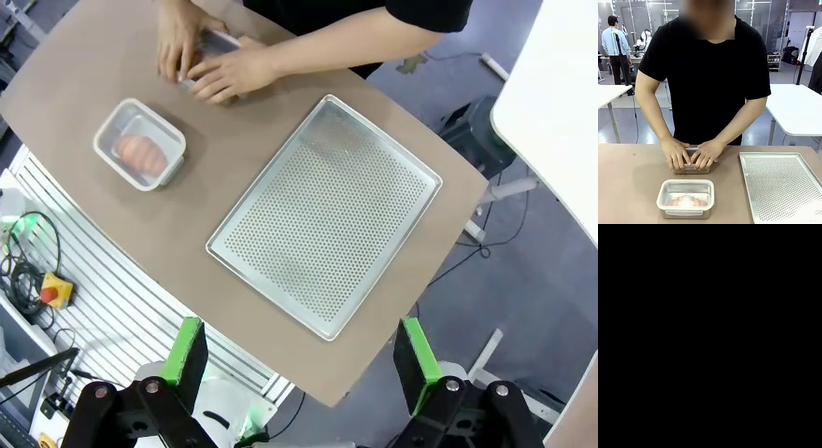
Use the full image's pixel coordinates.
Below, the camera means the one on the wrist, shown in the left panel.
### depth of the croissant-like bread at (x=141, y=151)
60 cm

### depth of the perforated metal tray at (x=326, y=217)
65 cm

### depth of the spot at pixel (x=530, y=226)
159 cm

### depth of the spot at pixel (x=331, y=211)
65 cm

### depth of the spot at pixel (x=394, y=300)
65 cm

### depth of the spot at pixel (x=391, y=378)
153 cm

